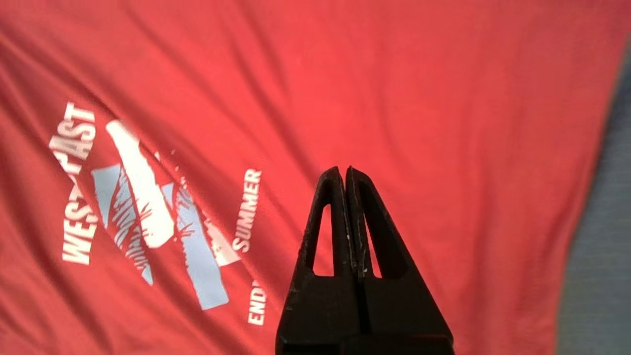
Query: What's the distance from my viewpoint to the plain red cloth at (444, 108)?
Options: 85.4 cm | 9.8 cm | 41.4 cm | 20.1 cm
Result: 20.1 cm
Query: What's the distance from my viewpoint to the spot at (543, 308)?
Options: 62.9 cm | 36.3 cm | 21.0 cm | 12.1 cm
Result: 21.0 cm
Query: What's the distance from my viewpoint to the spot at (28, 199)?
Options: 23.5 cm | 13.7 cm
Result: 23.5 cm
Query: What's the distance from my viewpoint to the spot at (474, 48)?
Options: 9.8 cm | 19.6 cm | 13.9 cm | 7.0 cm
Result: 19.6 cm
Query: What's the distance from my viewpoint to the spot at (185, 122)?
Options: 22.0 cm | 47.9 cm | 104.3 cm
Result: 22.0 cm
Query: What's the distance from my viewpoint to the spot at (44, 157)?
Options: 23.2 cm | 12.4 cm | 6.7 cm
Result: 23.2 cm
